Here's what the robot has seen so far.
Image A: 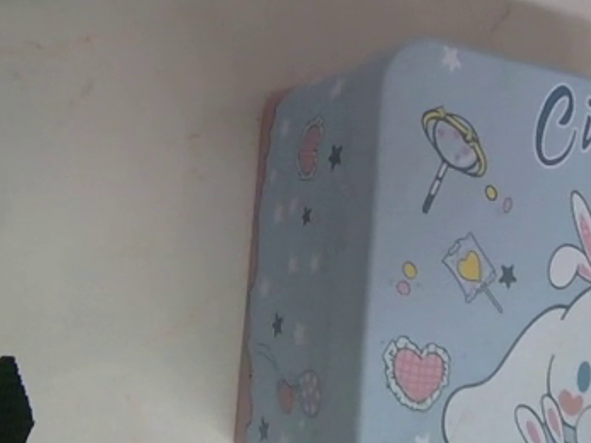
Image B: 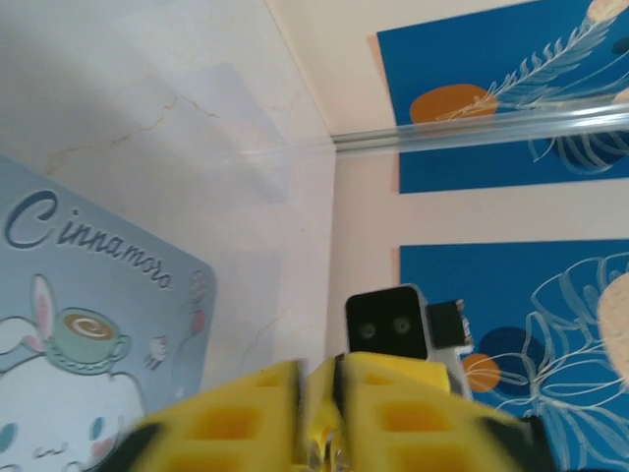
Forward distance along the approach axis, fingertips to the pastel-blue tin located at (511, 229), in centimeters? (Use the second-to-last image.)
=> The approach-axis offset between the TCP and the pastel-blue tin located at (511, 229) is 7.7 cm.
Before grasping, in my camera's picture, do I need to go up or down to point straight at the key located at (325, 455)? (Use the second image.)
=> Seen from the hand camera, aiming at the key located at (325, 455) calls for a shift down.
